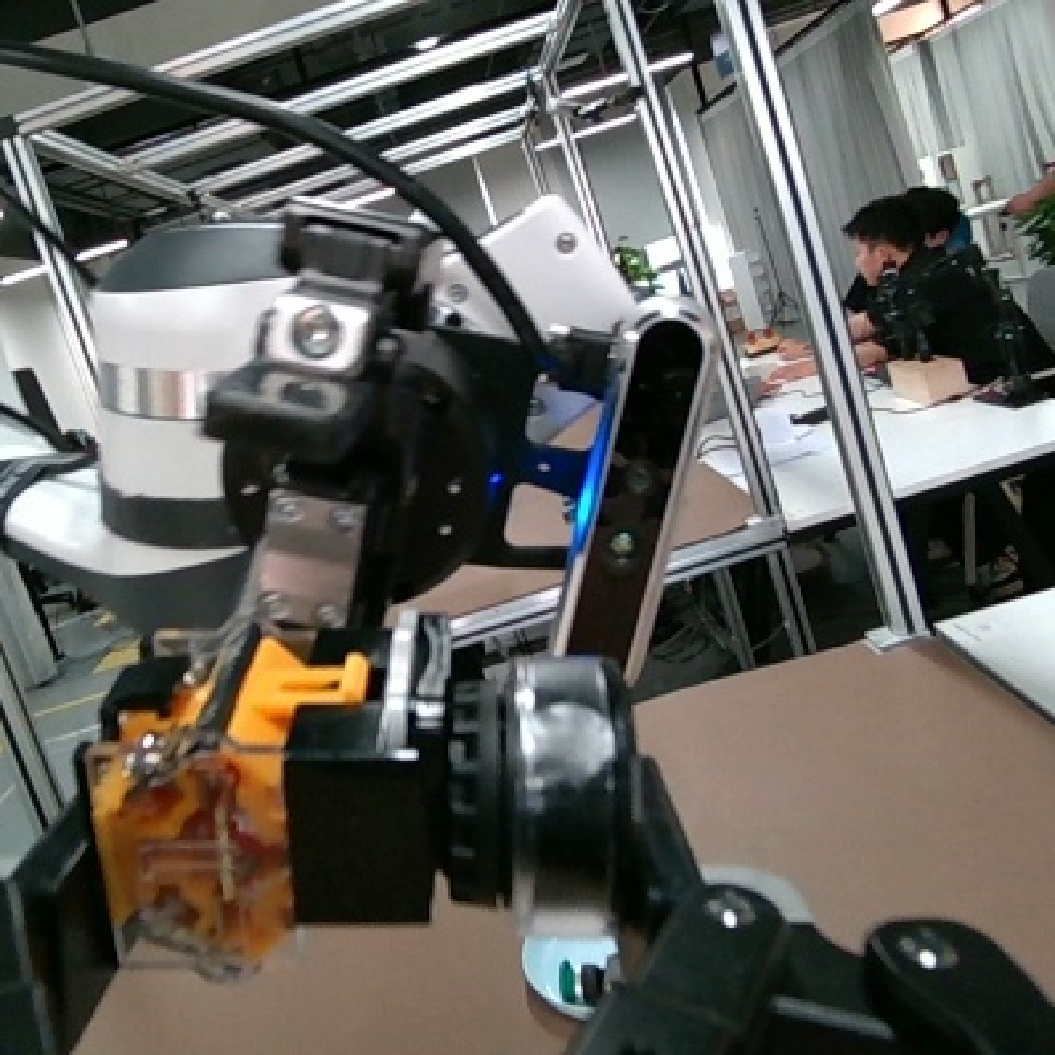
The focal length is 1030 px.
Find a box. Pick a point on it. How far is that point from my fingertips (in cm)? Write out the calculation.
Where the fingertips would meet: pixel (389, 802), depth ≈ 16.4 cm
Box: pixel (931, 383), depth ≈ 258.5 cm
Ahead = object depth − fingertip depth = 258.5 − 16.4 = 242.1 cm
Right of the fingertips ≈ 121.2 cm
Down from the fingertips ≈ -17.5 cm
Straight-line distance = √(ahead² + right² + down²) = √(242.1² + 121.2² + (-17.5)²) = 271.3 cm
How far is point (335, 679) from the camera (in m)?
0.13
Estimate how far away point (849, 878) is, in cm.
90.6
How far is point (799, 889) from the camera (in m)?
0.92
